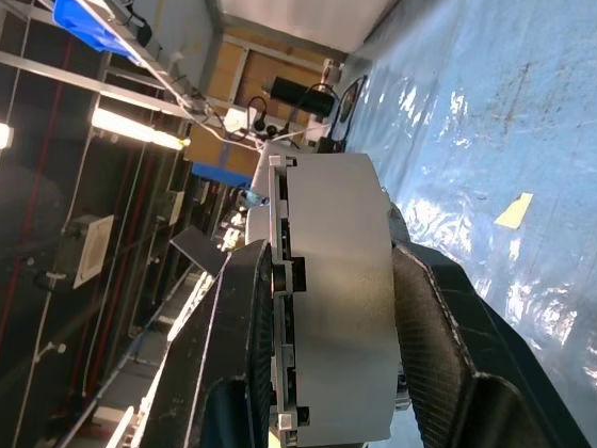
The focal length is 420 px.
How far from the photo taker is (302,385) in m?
0.10

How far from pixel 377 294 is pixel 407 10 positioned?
0.78 meters

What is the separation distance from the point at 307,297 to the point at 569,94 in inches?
9.70

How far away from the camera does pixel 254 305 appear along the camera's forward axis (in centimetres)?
7.2

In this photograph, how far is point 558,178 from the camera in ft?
0.79

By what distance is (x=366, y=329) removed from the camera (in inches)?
3.65

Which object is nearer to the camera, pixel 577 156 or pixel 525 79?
pixel 577 156

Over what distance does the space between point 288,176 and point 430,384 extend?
0.06 meters

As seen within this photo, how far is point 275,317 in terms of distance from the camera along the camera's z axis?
0.304ft

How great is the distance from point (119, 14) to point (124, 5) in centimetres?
1.2

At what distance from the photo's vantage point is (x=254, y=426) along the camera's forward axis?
63mm

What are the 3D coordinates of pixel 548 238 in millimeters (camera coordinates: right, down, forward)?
(135, 8, 233)

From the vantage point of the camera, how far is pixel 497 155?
12.21 inches

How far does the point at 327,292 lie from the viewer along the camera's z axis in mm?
91

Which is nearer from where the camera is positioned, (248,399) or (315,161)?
(248,399)

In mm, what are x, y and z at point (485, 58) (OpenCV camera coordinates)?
(168, -149, 380)

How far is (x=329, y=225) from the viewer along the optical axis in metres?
0.10

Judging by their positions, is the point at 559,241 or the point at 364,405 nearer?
the point at 364,405

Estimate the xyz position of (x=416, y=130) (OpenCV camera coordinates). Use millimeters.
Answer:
(141, -112, 510)

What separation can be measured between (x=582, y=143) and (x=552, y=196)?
0.104ft

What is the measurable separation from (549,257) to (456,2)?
40.1cm

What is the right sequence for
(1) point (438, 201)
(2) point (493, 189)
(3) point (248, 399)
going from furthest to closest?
(1) point (438, 201) → (2) point (493, 189) → (3) point (248, 399)

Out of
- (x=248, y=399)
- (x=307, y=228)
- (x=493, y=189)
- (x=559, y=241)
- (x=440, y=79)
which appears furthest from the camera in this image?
(x=440, y=79)
